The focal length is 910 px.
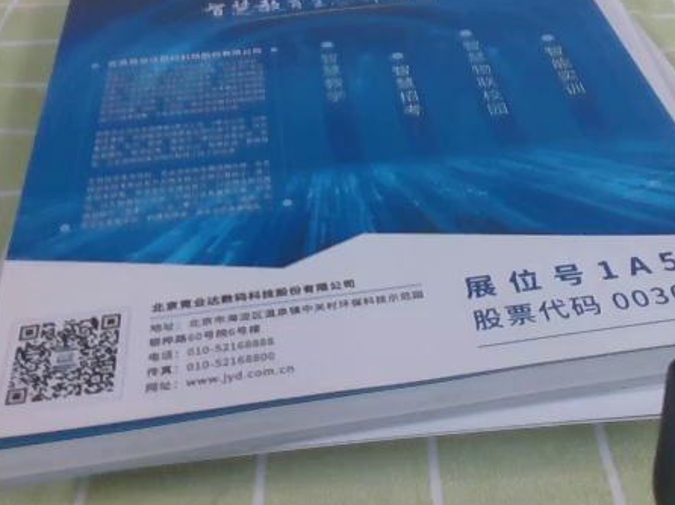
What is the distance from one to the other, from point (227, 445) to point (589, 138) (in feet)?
0.498

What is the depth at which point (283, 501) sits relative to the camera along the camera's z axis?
0.250 m

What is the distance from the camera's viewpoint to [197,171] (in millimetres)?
296

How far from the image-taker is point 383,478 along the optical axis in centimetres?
25.3

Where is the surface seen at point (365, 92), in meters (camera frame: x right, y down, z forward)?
(0.010, -0.057, 0.324)

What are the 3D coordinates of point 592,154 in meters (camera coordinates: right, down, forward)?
(0.082, -0.031, 0.290)

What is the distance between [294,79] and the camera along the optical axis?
333mm

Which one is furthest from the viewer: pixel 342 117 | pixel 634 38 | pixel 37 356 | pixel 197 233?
pixel 634 38

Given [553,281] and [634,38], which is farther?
[634,38]

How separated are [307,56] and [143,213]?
10.0 cm

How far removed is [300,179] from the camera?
0.291m

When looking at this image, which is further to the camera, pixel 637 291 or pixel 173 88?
pixel 173 88

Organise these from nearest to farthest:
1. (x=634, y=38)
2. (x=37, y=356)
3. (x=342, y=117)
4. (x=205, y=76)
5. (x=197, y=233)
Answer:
(x=37, y=356)
(x=197, y=233)
(x=342, y=117)
(x=205, y=76)
(x=634, y=38)

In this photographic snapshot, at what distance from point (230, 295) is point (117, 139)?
8.6 centimetres

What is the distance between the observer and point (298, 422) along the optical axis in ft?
0.777

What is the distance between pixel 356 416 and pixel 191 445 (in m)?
0.043

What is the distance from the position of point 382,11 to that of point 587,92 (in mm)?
95

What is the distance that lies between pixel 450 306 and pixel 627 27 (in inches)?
7.35

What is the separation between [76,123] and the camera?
31.8 centimetres

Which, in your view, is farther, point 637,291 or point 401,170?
point 401,170

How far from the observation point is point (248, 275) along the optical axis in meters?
0.261

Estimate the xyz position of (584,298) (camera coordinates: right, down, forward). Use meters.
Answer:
(0.067, 0.013, 0.246)

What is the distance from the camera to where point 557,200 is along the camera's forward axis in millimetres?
275
